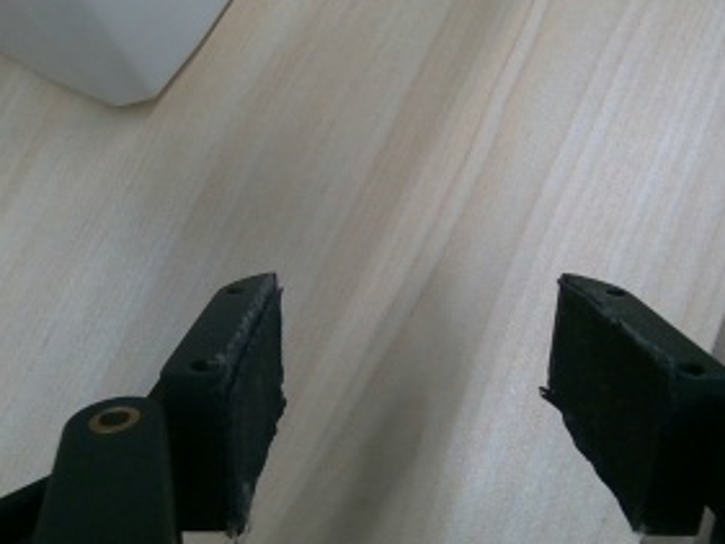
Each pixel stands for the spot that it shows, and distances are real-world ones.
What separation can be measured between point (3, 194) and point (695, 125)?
195mm

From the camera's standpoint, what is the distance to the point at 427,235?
154mm

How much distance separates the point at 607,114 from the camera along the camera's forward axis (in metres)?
0.160

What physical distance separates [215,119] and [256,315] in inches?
3.44

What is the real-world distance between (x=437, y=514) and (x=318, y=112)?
113 mm

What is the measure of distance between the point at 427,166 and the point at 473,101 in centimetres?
2.3

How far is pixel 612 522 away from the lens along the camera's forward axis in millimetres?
146

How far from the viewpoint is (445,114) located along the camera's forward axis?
0.159m

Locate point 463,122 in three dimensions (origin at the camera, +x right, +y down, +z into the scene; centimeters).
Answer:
(2.8, -4.2, 15.8)

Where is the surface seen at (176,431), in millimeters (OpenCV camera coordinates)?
(-23, 20, 70)

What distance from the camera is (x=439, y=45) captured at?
0.161m

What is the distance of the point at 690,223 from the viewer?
6.17 inches

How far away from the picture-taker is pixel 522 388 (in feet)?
0.491

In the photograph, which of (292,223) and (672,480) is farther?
(292,223)

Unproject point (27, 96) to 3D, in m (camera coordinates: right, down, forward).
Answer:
(-0.093, -0.049, 0.156)

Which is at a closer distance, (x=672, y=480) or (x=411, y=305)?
(x=672, y=480)

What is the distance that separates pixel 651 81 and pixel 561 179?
41mm

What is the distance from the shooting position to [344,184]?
0.155m

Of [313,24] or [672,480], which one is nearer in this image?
[672,480]

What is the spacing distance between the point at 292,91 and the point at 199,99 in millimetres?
26

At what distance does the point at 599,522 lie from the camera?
14.6 centimetres
